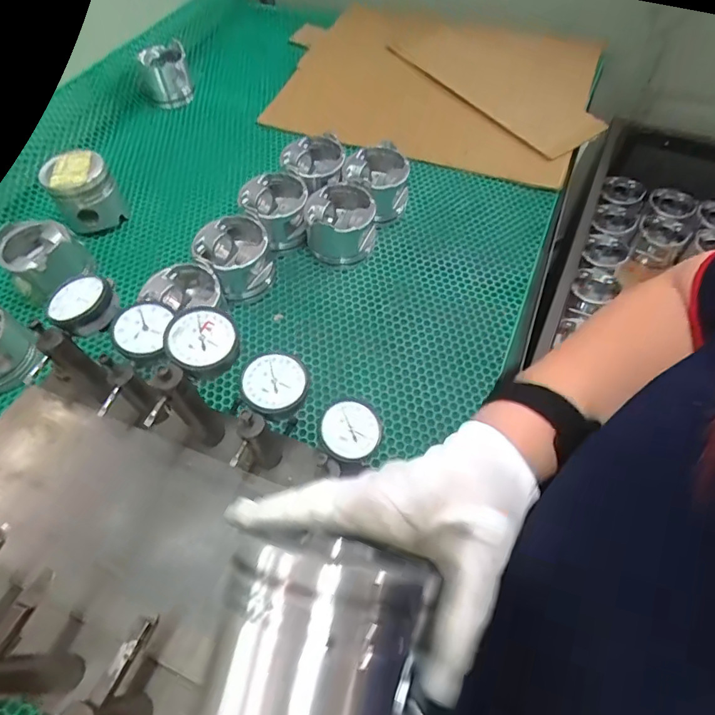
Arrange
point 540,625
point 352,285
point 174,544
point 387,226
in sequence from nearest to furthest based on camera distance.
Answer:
1. point 540,625
2. point 174,544
3. point 352,285
4. point 387,226

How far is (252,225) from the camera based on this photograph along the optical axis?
703 mm

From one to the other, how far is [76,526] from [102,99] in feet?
3.056

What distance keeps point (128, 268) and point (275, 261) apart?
0.244 metres

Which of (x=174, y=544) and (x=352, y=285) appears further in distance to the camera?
(x=352, y=285)

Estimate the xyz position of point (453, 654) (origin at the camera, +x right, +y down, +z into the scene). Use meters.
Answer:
(0.040, 0.123, 0.200)

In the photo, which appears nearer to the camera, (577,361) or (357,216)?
(577,361)

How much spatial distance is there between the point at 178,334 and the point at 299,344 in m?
0.310

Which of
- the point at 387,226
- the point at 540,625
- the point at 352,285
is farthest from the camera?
the point at 387,226

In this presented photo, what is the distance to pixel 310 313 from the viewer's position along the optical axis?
27.83 inches

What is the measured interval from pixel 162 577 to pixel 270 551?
0.237 meters

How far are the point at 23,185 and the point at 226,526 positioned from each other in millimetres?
821

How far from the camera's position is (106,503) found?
16.44 inches

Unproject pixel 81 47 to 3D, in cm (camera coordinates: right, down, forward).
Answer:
(-59.2, -66.5, 103.3)

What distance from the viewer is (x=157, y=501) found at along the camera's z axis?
41.8cm

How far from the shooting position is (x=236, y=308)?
707mm

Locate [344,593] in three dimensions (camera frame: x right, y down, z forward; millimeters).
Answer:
(-5, 95, 193)

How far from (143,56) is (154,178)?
0.844ft

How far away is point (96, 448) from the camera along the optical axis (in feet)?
1.452

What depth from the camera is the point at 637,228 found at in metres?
1.299

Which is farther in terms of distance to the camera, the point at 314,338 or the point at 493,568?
the point at 314,338

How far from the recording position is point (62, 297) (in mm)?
422

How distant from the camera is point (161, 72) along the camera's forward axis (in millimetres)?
1030
